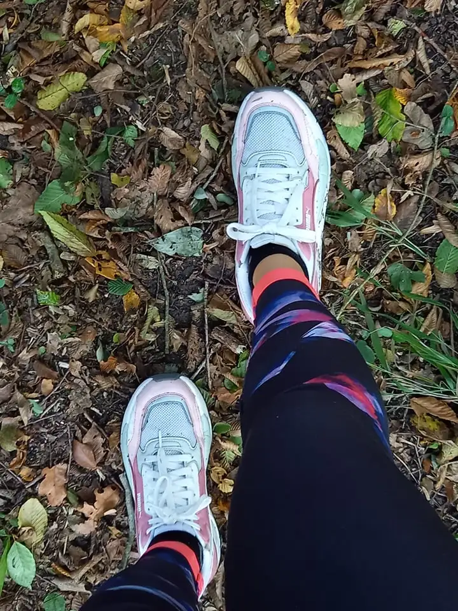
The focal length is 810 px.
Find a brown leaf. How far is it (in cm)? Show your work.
Location: (376, 62)
Endpoints: (348, 65), (405, 58)
Size in pixels = √((405 − 348)² + (65 − 58)²) = 57 px
Real size ≈ 6.4 cm
Depth = focal length × real size / size in pixels = 810 × 6.4 / 57 = 90.9 cm
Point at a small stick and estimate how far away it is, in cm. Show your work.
Location: (206, 331)
Endpoints: (206, 280), (210, 391)
Size in pixels = √((210 − 206)² + (391 − 280)²) = 111 px
Real size ≈ 13.0 cm
Depth = focal length × real size / size in pixels = 810 × 13.0 / 111 = 94.9 cm
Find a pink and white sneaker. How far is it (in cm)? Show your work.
Location: (278, 181)
Endpoints: (252, 321), (278, 88)
Size in pixels = √((278 − 252)² + (321 − 88)²) = 234 px
Real size ≈ 26.7 cm
Depth = focal length × real size / size in pixels = 810 × 26.7 / 234 = 92.4 cm
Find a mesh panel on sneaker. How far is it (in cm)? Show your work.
Location: (271, 135)
Endpoints: (247, 129), (301, 144)
Size in pixels = √((301 − 247)² + (144 − 129)²) = 56 px
Real size ≈ 6.4 cm
Depth = focal length × real size / size in pixels = 810 × 6.4 / 56 = 92.6 cm
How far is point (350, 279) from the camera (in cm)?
92.5
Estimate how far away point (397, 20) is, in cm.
89.6
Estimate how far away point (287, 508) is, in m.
0.642
